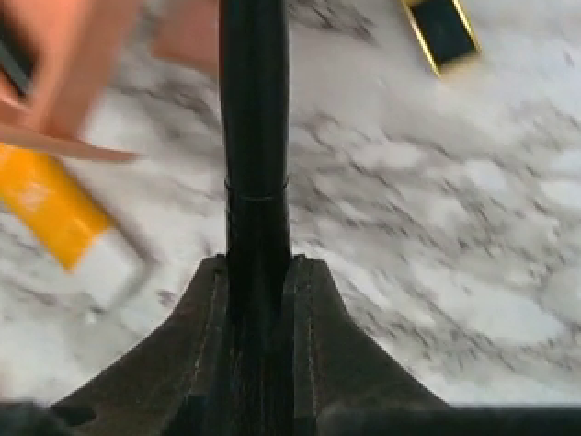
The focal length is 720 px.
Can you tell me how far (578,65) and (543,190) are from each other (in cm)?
6.0

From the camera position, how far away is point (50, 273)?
40.3 cm

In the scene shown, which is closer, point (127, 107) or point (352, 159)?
point (352, 159)

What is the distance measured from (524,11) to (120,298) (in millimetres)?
249

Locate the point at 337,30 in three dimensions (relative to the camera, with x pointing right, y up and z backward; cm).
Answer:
(2.3, 9.3, -35.4)

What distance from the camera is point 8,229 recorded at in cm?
40.8

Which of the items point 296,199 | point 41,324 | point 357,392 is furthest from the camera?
point 41,324

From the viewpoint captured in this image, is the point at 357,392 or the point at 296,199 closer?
the point at 357,392

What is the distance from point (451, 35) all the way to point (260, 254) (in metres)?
0.22

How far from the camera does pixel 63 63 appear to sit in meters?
0.17

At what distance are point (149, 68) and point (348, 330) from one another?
30.4cm

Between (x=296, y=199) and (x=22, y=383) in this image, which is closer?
(x=296, y=199)

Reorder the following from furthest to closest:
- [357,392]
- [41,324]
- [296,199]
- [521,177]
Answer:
[41,324], [296,199], [521,177], [357,392]

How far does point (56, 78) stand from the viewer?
0.17 metres

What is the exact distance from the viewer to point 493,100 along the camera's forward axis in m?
0.34

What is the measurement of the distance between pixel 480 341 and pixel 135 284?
18.1 centimetres

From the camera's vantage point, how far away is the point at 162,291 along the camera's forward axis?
38.7 centimetres

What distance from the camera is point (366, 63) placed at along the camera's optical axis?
0.35 m

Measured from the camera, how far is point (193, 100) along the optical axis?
375mm

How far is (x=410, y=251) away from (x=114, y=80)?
180 millimetres

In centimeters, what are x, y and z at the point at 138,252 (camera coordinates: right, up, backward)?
(-8.1, -1.8, -38.9)

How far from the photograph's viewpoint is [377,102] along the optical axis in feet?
1.15

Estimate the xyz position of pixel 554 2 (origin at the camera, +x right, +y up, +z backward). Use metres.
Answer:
(0.123, 0.100, -0.328)
